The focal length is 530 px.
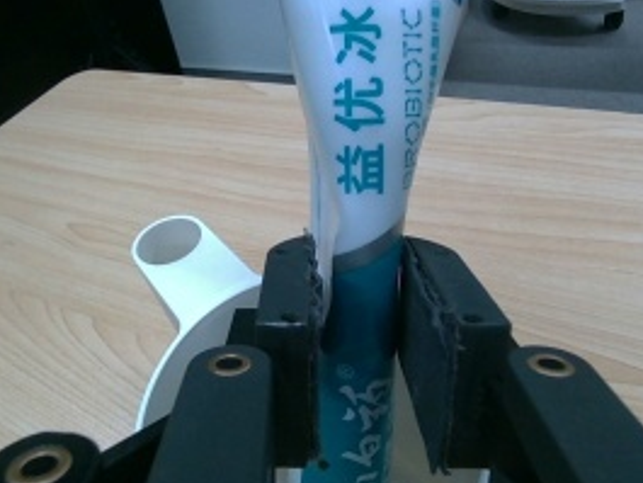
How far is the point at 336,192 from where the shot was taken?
8.3 cm

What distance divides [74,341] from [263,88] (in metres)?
0.25

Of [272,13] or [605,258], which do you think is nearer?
[605,258]

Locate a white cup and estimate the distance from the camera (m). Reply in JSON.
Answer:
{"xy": [185, 275], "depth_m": 0.146}

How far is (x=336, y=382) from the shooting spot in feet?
0.31

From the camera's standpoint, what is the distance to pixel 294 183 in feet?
1.07

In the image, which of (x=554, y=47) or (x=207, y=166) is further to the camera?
(x=554, y=47)

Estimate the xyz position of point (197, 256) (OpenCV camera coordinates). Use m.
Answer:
(-0.035, 0.004, 0.150)

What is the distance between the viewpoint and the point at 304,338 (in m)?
0.07

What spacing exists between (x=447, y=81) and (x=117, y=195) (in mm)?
1424

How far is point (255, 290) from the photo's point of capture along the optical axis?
13.5 centimetres

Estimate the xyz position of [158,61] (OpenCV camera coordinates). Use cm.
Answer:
(-44.6, -49.2, 143.8)

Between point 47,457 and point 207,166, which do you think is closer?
point 47,457

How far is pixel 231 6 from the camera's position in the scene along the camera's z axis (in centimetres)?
148.0

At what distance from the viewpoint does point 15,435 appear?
226 millimetres

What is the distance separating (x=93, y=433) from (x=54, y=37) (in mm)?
1312

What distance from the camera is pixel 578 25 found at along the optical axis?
1.72 meters

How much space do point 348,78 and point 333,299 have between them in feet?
0.12
